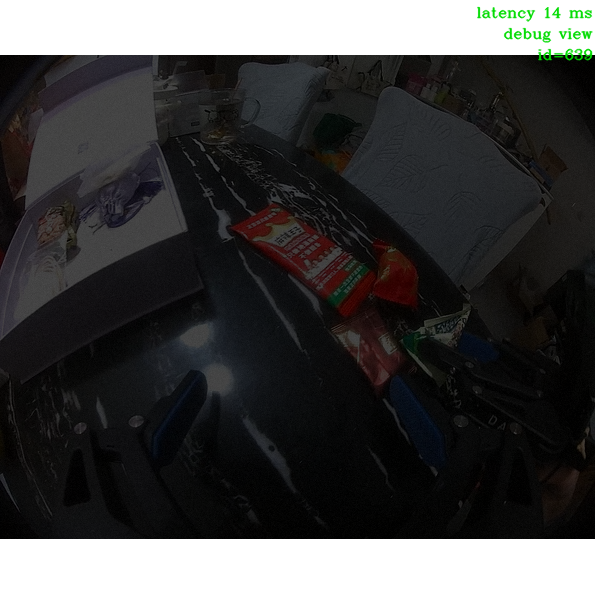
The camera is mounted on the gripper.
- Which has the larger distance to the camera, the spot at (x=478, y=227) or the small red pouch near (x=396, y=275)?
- The spot at (x=478, y=227)
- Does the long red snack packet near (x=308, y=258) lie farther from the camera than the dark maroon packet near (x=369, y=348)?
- Yep
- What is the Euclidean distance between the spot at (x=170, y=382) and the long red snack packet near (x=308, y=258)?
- Approximately 14.2 centimeters
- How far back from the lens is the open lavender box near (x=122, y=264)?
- Approximately 10.3 centimeters
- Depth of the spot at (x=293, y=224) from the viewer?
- Approximately 20.7 centimeters
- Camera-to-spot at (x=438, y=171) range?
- Approximately 36.3 centimeters
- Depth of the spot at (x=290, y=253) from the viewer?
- Approximately 18.7 centimeters
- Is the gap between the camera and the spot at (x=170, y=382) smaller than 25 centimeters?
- Yep
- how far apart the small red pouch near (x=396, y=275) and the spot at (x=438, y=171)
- Approximately 40.6 centimeters
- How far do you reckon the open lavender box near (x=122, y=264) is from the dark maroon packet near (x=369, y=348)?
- Approximately 17.0 centimeters
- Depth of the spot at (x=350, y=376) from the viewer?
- Approximately 15.2 centimeters
